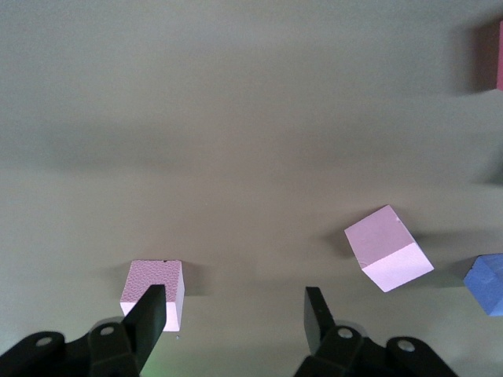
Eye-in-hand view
If the gripper pushed the indigo-purple block near <484, 278> sideways away from itself, which way would the indigo-purple block near <484, 278> slide, left or right, from the camera's view?
(a) left (b) right
b
Suppose the image is mirrored across its vertical midline. Is the indigo-purple block near <484, 278> then right or left of centre?
(a) left (b) right
a
Is a left pan the correct fix for the light pink block near <390, 257> being off-centre?
(a) yes (b) no
b
From the wrist camera's view, which side of the light pink block near <390, 257> faces away from the gripper: right or left?
(a) left (b) right
b
